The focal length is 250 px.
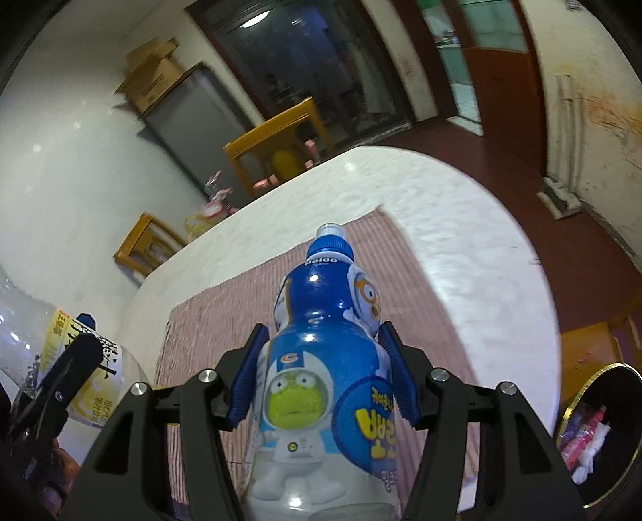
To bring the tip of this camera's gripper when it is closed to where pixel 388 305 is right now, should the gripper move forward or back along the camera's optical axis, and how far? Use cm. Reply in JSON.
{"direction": "forward", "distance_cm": 18.7}

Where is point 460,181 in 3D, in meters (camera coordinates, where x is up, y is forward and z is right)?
(0.159, 0.401, 0.260)

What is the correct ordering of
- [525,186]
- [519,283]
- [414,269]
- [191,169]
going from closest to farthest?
[519,283], [414,269], [525,186], [191,169]

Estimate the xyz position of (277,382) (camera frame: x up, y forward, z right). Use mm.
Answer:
(-42, 79, -17)

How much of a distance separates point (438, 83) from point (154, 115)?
2.736 meters

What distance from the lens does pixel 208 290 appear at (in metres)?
0.553

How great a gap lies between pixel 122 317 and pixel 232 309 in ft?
2.779

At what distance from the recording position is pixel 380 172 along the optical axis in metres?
0.538

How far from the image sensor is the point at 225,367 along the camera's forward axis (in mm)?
84

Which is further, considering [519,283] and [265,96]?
[265,96]

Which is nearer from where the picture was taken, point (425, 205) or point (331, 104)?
point (425, 205)

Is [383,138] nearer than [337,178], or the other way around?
[337,178]

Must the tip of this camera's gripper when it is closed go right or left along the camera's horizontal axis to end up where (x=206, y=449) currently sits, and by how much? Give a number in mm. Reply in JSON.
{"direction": "left", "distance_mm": 32}

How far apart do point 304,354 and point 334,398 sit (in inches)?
0.76

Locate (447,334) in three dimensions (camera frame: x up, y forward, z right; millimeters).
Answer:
(-82, 253, 142)

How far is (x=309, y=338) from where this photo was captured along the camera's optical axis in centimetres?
8.8

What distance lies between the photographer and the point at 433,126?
7.181 ft

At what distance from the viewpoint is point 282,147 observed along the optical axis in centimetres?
85.5

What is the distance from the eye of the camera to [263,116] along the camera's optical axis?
6.818 ft

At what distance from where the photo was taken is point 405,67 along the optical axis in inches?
72.35

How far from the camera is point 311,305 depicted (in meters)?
0.106

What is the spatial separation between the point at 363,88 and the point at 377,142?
67.7 centimetres

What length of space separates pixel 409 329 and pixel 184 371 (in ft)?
1.430

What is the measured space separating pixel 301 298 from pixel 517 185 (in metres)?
1.807

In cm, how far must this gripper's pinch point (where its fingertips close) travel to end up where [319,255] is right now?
4.2

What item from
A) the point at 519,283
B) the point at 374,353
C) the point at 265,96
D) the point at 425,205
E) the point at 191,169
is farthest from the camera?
the point at 265,96

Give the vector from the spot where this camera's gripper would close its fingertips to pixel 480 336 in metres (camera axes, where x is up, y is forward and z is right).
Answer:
(-0.046, 0.102, 0.177)
